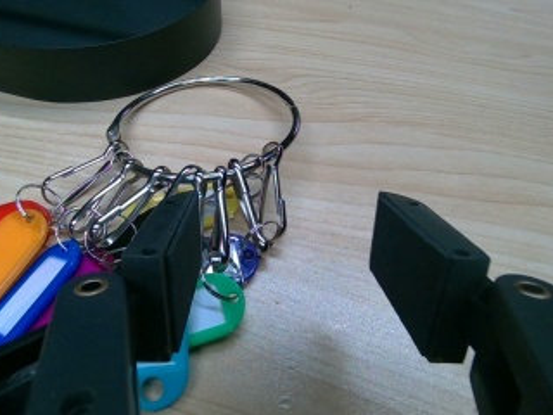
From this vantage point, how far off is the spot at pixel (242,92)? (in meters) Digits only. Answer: 0.200
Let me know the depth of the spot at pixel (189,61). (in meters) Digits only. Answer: 0.203
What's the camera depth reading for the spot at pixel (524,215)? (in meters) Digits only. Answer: 0.163
